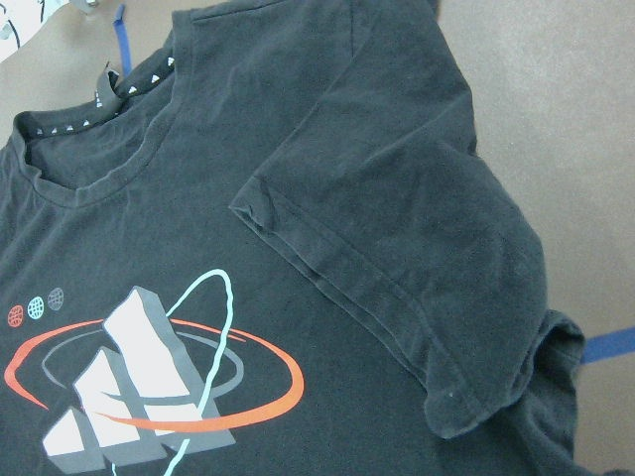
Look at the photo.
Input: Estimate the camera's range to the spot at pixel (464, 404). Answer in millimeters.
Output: 187 mm or so.
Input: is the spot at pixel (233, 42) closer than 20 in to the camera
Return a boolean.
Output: true
